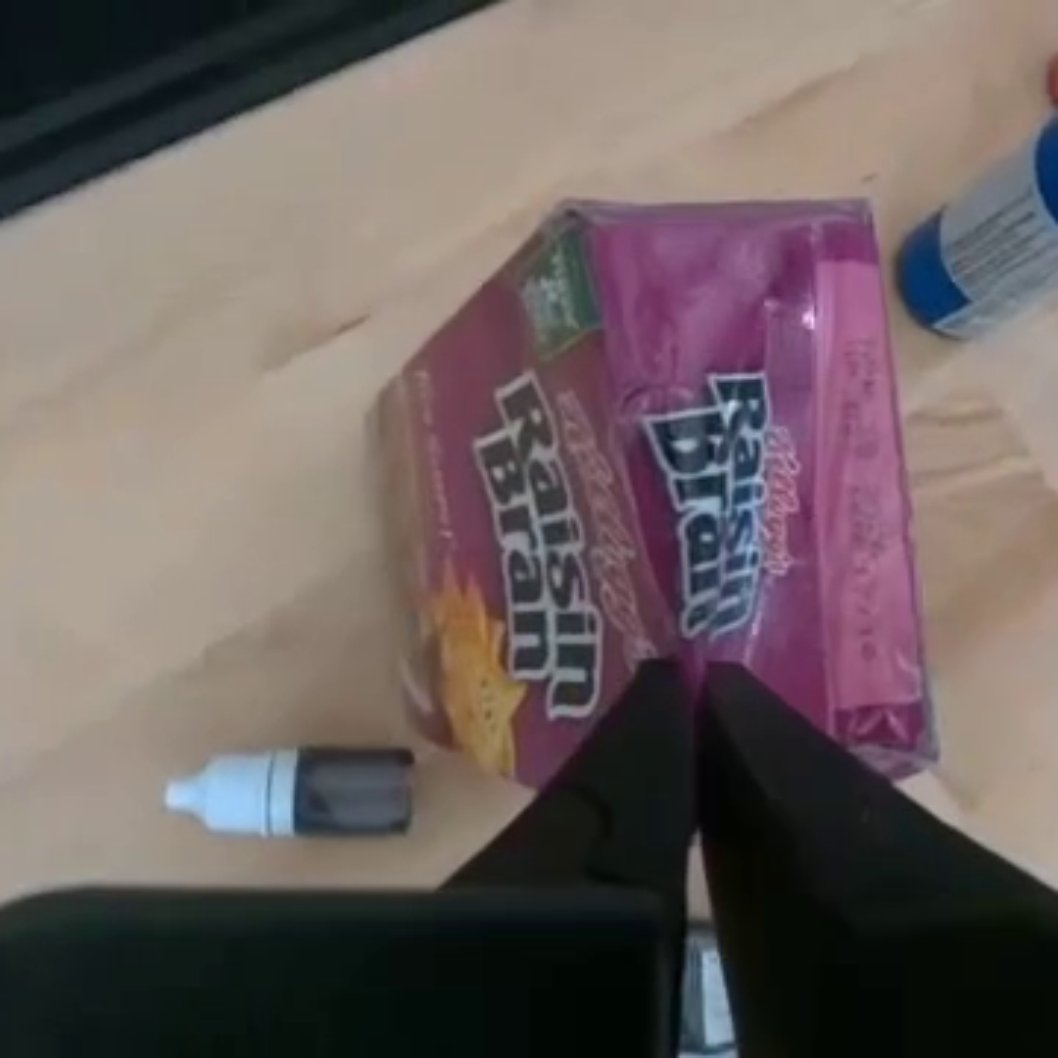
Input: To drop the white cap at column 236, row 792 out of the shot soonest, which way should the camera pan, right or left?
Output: Right.
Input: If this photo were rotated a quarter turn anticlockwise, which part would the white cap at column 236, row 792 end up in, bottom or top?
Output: Bottom.
